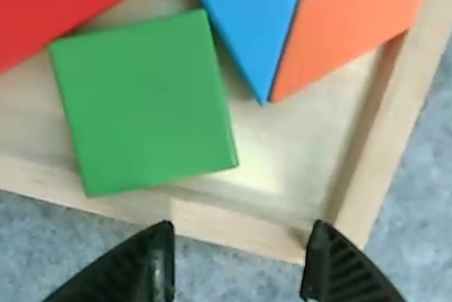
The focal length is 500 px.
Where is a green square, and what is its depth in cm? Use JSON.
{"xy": [141, 83], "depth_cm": 11.2}
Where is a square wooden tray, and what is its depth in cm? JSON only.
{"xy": [321, 153], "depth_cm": 12.4}
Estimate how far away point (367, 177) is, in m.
0.12
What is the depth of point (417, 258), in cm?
13.5
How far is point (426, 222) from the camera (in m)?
0.13
